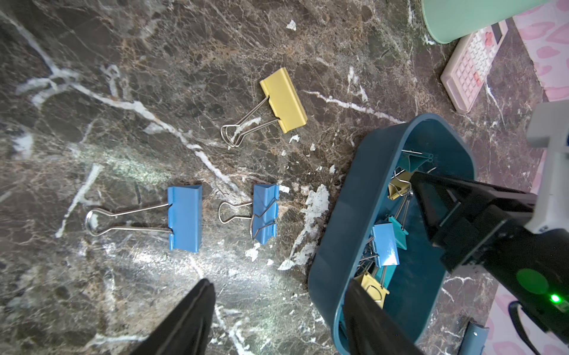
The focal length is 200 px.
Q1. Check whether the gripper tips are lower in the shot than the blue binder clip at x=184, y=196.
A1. Yes.

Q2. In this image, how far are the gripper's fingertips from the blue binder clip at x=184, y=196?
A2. 106 mm.

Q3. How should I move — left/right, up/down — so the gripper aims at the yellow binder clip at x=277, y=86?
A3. 0 mm to the left; 75 mm up.

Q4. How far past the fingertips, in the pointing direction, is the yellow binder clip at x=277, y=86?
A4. 133 mm.

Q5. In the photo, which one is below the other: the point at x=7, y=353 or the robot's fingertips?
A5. The point at x=7, y=353.

